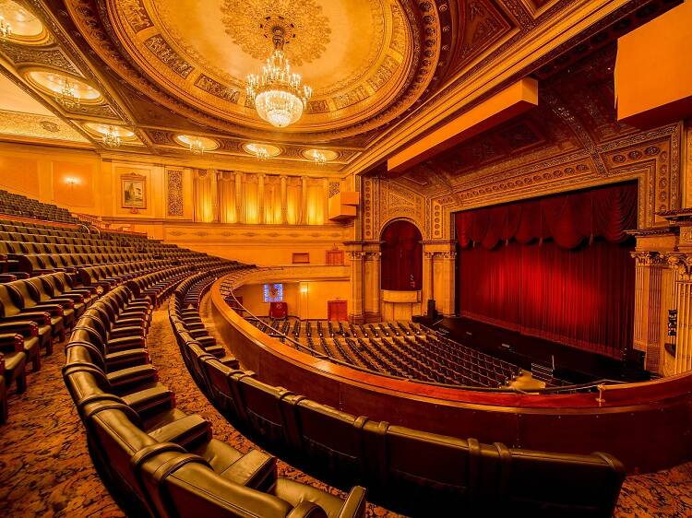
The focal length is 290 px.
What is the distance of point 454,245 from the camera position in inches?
394

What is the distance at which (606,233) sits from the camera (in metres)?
5.79

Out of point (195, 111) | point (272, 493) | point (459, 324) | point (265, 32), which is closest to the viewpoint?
point (272, 493)

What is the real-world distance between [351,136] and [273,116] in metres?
3.35

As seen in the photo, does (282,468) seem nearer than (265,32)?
Yes

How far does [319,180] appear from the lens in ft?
38.2

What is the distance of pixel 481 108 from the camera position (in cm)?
505

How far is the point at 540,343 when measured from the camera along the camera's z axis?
7.13 metres

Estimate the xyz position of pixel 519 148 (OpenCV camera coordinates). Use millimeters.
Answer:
(4086, -2590, 6703)

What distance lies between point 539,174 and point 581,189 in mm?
915

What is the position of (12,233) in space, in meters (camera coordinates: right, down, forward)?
(-4.87, -0.37, 4.17)

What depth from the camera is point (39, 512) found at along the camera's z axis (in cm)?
95

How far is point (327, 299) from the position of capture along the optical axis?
11.5 meters

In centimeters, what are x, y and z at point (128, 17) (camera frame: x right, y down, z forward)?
(-394, -439, 517)

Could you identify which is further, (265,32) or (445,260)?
(445,260)

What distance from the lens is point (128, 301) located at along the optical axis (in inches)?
132

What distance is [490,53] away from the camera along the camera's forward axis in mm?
4516

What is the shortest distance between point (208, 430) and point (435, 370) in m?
5.07

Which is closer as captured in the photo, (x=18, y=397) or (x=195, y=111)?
(x=18, y=397)

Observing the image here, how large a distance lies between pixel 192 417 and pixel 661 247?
6.89m

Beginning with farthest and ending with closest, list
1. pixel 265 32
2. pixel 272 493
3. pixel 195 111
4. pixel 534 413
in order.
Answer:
pixel 195 111 → pixel 265 32 → pixel 534 413 → pixel 272 493

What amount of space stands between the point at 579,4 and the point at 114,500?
5926mm

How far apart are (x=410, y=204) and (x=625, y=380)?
24.7 feet
